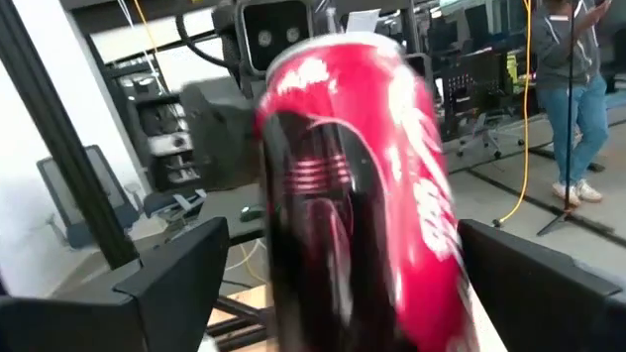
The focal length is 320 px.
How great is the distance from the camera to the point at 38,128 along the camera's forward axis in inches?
18.92

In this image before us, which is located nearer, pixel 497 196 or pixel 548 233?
pixel 548 233

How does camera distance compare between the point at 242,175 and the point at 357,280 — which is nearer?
the point at 357,280

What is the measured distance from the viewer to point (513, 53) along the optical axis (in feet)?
7.46

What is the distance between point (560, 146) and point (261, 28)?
2716mm

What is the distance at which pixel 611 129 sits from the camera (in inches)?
127.36

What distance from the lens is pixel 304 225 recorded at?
9.5cm

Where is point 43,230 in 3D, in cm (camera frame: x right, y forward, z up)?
(-221.0, 265.0, -44.6)

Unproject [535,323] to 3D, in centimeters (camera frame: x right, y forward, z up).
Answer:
(5.2, 7.3, -3.4)

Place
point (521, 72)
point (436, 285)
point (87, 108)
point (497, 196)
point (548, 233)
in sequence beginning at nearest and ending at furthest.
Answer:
point (436, 285) → point (548, 233) → point (521, 72) → point (497, 196) → point (87, 108)

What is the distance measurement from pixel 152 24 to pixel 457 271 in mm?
3679

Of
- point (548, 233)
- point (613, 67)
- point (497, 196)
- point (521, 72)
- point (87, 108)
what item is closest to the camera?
point (548, 233)

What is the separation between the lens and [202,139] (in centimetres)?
17.9

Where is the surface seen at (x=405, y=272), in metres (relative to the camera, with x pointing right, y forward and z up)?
(0.026, 0.088, -0.026)

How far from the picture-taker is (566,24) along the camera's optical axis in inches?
77.76

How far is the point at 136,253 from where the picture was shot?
22.81 inches

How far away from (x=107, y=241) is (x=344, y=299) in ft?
1.93

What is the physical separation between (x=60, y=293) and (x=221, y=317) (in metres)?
2.83

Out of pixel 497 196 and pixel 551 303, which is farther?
pixel 497 196

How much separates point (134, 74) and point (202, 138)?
362.6cm

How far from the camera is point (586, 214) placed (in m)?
2.12

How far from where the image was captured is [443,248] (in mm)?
91

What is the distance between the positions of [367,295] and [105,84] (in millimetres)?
3836
